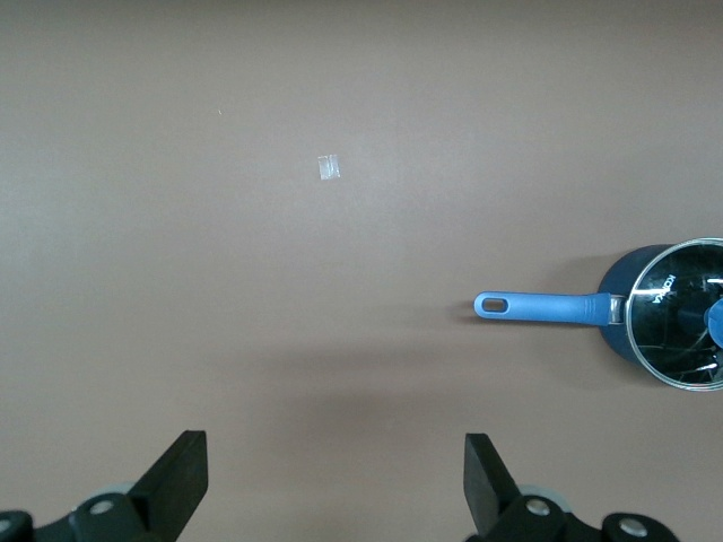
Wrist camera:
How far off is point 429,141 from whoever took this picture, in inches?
22.0 inches.
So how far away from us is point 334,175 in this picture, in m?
0.566 metres.
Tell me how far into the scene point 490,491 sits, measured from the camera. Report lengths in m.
0.116 metres.
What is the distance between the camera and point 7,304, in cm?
59.0 centimetres.
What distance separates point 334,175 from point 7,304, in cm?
47.9 centimetres.
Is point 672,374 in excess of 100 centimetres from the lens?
Nope.
